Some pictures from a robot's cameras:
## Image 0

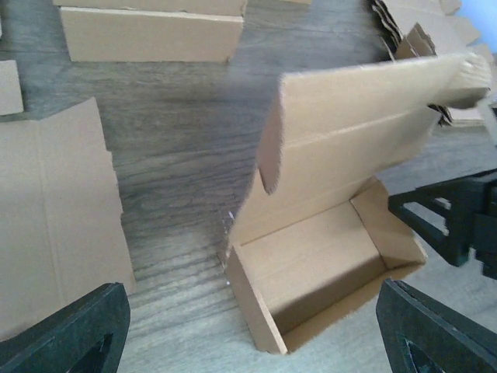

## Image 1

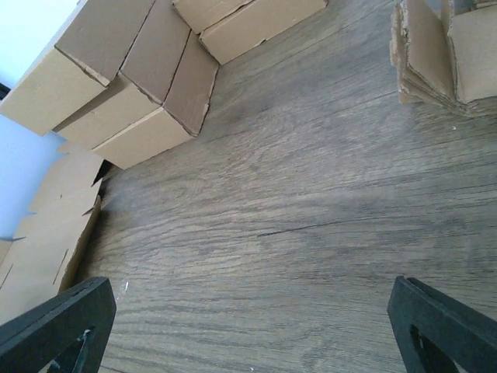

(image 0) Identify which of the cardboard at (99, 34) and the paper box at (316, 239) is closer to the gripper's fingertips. the paper box
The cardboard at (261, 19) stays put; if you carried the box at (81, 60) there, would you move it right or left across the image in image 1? right
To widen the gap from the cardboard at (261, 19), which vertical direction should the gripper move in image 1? down
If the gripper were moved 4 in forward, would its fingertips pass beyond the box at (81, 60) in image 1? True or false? false
